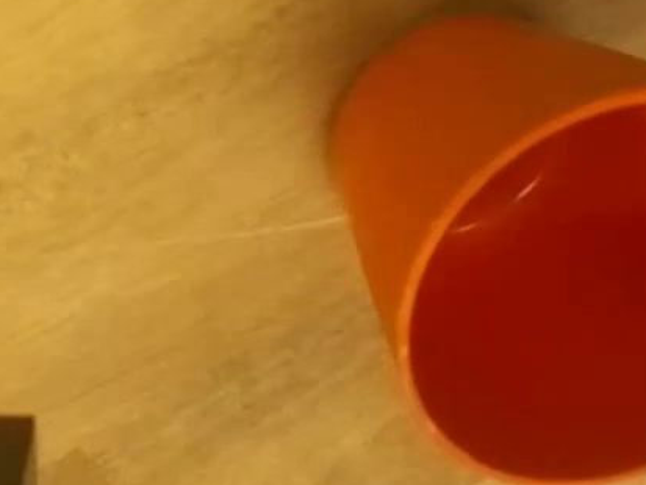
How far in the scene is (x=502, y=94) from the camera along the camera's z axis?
0.661ft

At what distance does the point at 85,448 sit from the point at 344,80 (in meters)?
0.11

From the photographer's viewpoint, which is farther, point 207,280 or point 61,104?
point 207,280

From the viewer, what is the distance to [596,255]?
261 mm

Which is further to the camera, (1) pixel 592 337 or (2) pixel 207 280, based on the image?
(2) pixel 207 280

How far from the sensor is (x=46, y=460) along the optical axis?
28.8 centimetres

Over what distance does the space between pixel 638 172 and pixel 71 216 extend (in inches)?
4.78

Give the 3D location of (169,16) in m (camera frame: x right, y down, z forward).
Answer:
(-0.033, -0.048, 0.244)

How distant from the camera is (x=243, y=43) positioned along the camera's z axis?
0.25 m

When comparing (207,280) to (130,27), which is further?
(207,280)

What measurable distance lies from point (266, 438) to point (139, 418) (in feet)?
0.11

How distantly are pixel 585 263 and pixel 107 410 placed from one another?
0.12 metres

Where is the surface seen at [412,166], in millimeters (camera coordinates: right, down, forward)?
(15, -13, 207)

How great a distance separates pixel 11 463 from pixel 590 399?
131 mm

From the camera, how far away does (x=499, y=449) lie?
21.4 cm

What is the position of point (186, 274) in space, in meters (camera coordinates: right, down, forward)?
(-0.033, 0.008, 0.273)

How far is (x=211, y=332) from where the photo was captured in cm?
28.2

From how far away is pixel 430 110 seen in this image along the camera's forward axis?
0.22 meters

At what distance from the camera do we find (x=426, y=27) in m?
0.26

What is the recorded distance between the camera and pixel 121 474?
29.5 centimetres

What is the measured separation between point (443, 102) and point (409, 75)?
0.02m
